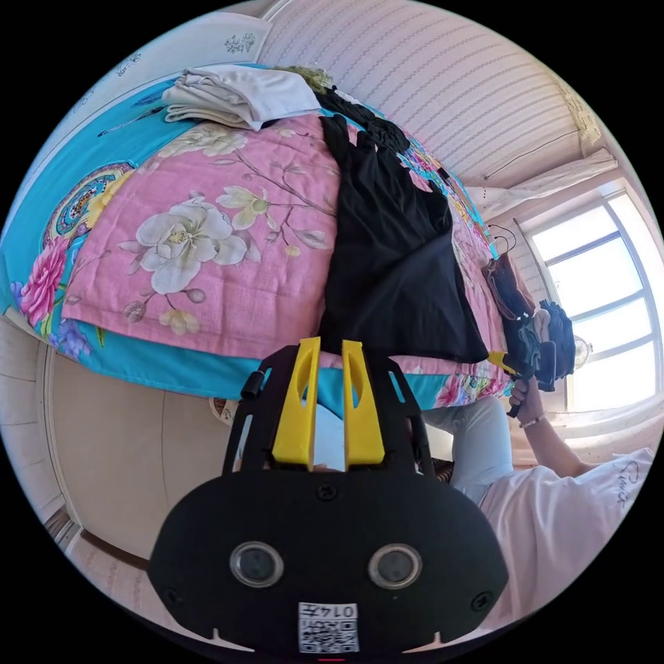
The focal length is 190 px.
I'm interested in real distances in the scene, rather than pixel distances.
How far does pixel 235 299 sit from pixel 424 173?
121.2 cm

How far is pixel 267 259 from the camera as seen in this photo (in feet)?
0.751

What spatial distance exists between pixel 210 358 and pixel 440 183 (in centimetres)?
144.5

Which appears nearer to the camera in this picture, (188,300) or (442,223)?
(188,300)

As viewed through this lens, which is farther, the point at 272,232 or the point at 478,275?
the point at 478,275

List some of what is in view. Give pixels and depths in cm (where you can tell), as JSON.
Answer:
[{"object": "bright window", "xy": [602, 277]}, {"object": "pink floral quilt", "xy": [228, 235], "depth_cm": 20.2}, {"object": "black long sleeve", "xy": [394, 263], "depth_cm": 35.4}, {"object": "bag", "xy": [508, 283]}]

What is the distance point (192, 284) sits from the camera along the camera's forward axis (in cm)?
17.8

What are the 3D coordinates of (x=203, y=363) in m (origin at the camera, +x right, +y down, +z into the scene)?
(-0.164, 0.029, 0.209)

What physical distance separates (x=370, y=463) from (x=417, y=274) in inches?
16.06

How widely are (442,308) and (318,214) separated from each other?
0.340 meters

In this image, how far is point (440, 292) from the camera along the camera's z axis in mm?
430

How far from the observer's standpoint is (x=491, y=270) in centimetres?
76.2

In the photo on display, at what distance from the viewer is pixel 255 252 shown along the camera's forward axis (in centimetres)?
22.1

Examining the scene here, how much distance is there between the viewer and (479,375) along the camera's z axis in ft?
1.754

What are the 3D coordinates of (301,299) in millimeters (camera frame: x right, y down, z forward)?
(-46, -52, 250)

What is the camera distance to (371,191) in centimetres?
35.6

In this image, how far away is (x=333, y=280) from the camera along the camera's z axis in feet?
0.905
